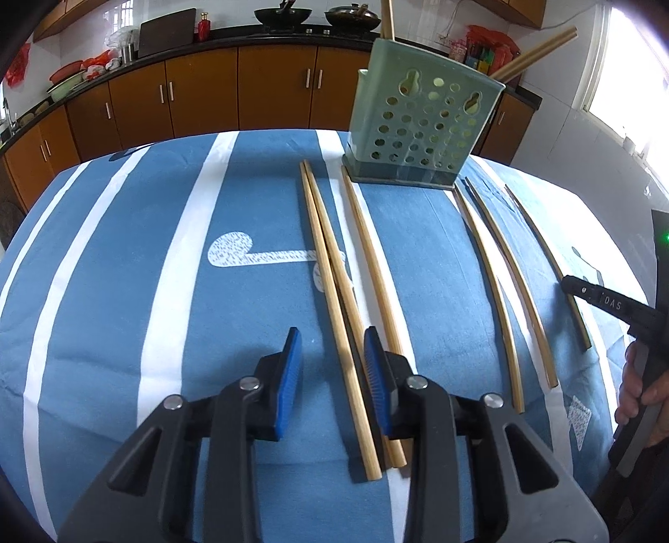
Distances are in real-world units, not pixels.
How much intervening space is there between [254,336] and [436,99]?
0.234 m

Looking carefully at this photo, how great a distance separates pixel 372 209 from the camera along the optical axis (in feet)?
0.725

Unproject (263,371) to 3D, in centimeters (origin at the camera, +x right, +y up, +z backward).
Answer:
(-2.6, -3.6, -8.7)

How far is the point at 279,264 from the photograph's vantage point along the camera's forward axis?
0.170m

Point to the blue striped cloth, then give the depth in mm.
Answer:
[126,293], 136 mm

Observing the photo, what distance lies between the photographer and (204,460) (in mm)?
88

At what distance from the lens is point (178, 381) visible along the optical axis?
11.2 centimetres

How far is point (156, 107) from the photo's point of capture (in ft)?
2.938

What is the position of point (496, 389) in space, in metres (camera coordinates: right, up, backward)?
(0.106, -0.077, -0.130)

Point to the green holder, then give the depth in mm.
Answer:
(422, 130), 203 mm

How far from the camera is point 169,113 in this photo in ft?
3.131

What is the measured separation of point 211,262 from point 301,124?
4.326 feet

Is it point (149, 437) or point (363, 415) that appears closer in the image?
point (149, 437)

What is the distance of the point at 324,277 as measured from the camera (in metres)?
0.164

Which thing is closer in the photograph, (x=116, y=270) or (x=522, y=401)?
(x=522, y=401)

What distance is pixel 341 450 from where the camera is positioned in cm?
10.5

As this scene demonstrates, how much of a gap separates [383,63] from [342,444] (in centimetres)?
25.2

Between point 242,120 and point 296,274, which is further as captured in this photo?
point 242,120

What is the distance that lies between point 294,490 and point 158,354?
0.342 feet
